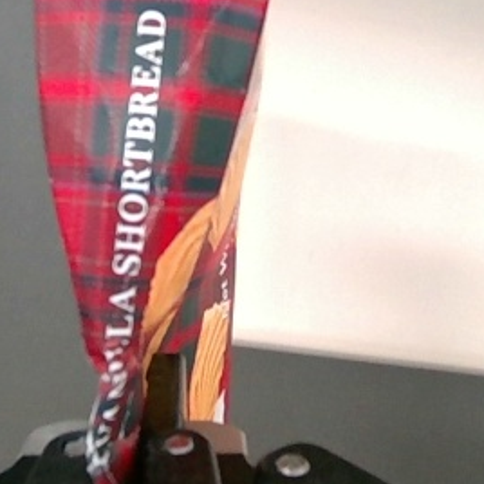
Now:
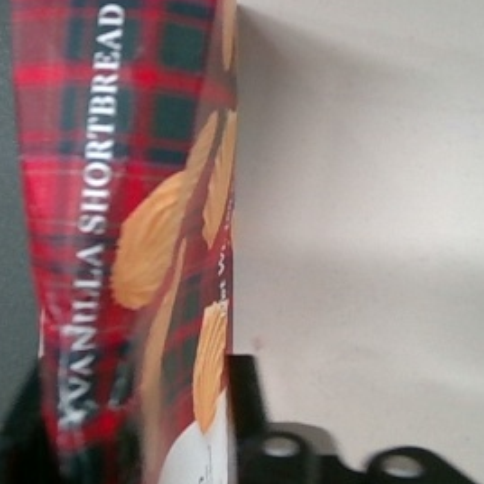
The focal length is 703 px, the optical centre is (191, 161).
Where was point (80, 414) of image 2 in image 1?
moved
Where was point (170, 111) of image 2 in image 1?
moved
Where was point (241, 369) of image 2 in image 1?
on the gripper
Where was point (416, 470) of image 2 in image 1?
on the gripper
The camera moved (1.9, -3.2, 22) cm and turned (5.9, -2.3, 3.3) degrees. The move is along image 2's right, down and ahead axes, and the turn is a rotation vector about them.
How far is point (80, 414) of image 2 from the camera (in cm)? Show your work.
Same point in image 1: it moved, so can't triangulate
Depth by eye ≈ 11.3 cm
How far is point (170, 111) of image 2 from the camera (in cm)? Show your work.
Same point in image 1: it moved, so can't triangulate
Depth by eye ≈ 11.2 cm
